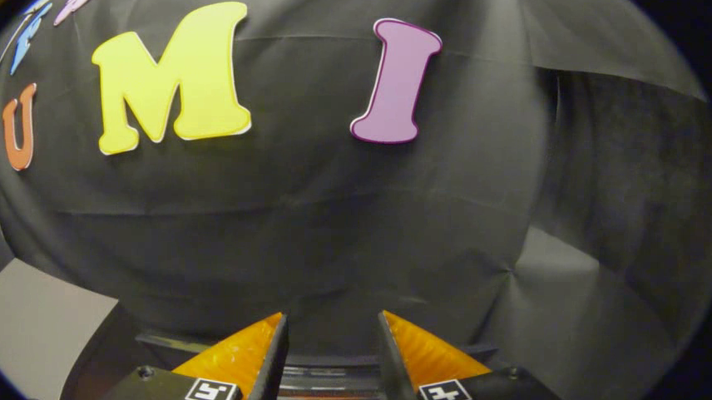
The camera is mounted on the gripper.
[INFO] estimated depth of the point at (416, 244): 22.7in
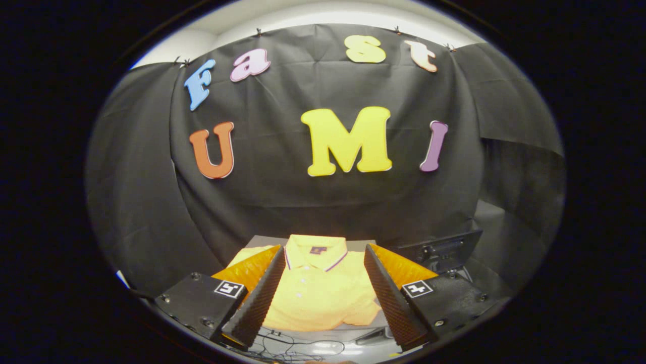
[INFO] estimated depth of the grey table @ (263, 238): 19.6in
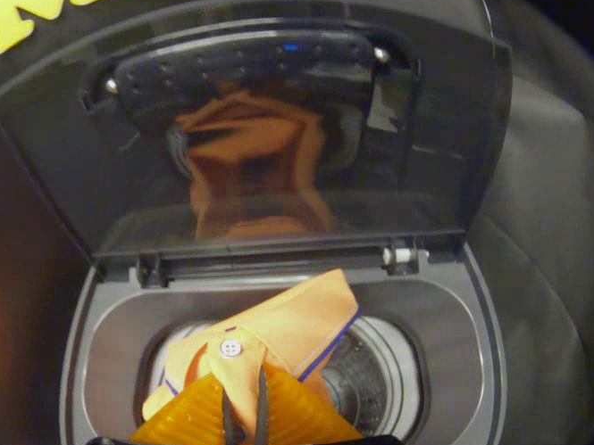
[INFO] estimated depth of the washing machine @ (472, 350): 7.0in
